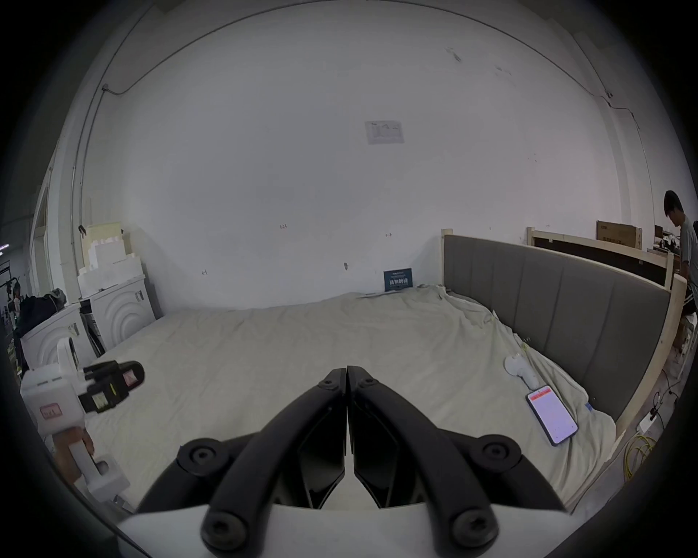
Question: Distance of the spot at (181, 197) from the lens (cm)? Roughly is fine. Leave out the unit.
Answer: 108

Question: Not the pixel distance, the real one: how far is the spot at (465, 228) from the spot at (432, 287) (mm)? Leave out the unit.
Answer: 476

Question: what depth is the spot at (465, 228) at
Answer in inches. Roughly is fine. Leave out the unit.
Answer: 47

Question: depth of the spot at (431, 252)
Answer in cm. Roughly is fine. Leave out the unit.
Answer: 122

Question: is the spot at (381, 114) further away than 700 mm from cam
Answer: Yes

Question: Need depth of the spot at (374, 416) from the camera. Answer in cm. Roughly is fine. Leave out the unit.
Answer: 7

